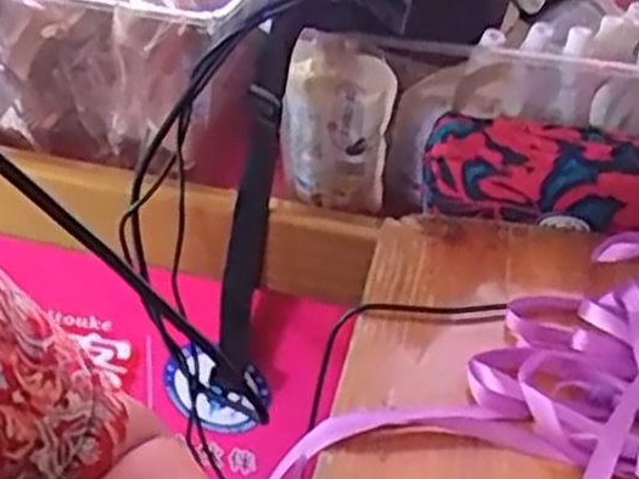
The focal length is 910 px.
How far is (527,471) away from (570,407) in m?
0.041

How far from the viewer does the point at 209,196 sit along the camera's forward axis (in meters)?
0.639

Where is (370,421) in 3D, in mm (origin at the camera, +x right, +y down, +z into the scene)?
(24, 87, 433)

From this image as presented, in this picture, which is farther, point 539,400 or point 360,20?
point 360,20

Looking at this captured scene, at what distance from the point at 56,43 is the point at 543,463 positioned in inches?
18.96

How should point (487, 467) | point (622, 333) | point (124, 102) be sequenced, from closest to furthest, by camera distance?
point (487, 467) < point (622, 333) < point (124, 102)

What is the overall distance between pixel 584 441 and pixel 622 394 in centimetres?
4.3

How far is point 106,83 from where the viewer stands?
27.20 inches

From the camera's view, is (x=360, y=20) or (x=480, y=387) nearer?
(x=480, y=387)

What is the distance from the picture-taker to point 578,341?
0.456 meters

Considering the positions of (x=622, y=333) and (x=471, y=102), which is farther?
(x=471, y=102)

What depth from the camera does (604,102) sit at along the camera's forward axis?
60.9 cm

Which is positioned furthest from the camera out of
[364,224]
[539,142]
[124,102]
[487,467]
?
[124,102]

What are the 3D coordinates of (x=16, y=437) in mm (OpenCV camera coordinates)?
(-90, 59, 275)

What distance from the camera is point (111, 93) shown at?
693 mm

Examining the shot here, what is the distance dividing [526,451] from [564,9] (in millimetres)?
448

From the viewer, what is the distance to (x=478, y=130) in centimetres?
57.5

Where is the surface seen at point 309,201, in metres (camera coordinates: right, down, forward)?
(-0.007, -0.029, 0.687)

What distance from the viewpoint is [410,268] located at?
55.4 cm

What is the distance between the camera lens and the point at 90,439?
11.64 inches

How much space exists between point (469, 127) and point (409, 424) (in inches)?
8.88

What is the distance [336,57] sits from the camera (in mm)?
623

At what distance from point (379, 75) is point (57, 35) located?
0.248 m
